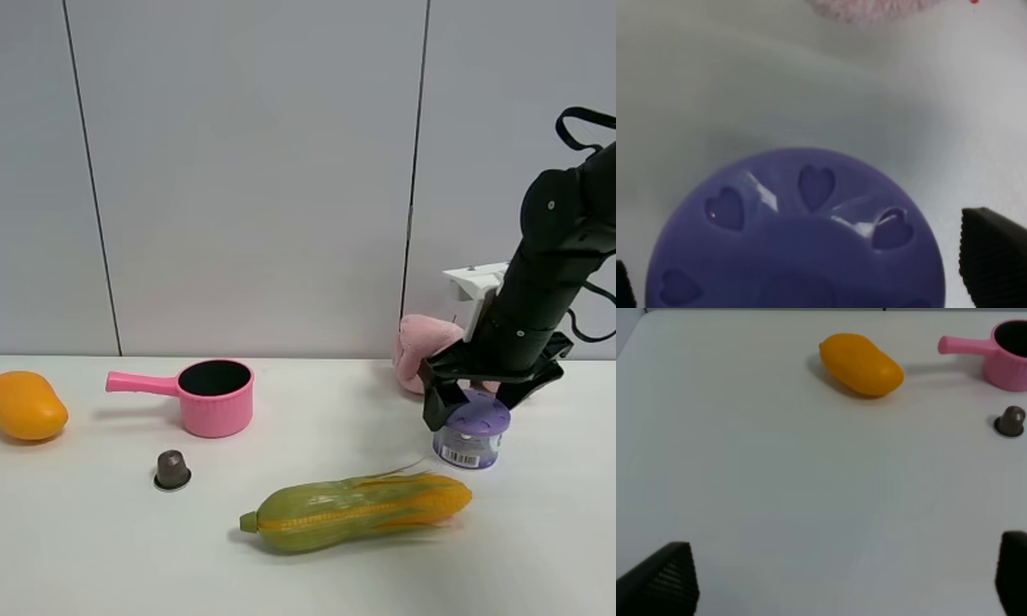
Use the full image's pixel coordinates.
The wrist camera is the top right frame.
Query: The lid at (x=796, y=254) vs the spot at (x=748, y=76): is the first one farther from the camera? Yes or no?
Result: no
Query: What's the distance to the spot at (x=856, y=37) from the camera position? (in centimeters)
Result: 14.2 cm
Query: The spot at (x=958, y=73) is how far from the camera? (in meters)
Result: 0.142 m
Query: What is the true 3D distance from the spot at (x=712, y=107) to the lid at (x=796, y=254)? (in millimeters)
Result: 68 mm
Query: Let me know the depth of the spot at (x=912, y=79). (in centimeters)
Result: 14.2 cm
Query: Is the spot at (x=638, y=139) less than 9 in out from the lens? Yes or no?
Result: yes
